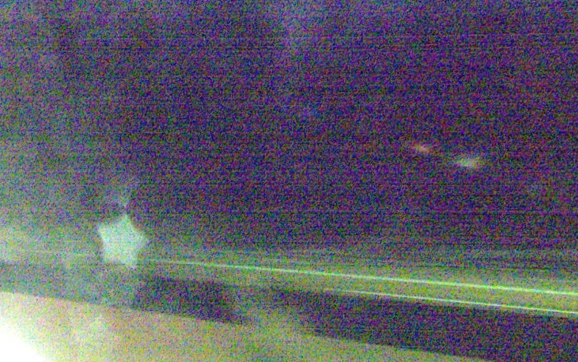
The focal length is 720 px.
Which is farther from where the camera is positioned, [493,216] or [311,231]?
[311,231]

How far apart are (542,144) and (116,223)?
24.3m

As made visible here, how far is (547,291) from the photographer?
1716 centimetres

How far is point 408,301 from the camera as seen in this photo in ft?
47.2

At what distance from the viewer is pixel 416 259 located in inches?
1208

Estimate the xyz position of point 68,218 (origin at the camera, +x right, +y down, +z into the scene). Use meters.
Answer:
(-14.95, 2.53, 47.38)

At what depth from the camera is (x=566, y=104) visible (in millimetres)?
38091

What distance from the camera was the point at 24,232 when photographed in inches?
1878

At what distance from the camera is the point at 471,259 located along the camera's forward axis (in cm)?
2956

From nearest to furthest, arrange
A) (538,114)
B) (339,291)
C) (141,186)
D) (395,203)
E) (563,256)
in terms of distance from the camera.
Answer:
(339,291), (563,256), (395,203), (538,114), (141,186)

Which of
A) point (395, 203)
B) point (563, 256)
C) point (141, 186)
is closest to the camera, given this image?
point (563, 256)

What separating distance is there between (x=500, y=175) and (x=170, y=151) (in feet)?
61.6

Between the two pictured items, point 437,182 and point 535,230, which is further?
point 437,182

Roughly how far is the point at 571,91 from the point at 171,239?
848 inches

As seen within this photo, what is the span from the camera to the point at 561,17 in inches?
1537

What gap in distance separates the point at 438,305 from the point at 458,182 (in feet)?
79.4

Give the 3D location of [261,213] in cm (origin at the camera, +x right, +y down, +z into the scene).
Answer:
(-162, 178, 4057)

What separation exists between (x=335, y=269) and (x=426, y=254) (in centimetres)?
1108

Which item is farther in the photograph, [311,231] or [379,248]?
[311,231]

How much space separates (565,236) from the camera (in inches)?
1190

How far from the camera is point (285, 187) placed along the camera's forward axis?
41313mm

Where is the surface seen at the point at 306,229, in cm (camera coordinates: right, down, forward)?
(79, 243, 3800)

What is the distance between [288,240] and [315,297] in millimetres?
23838
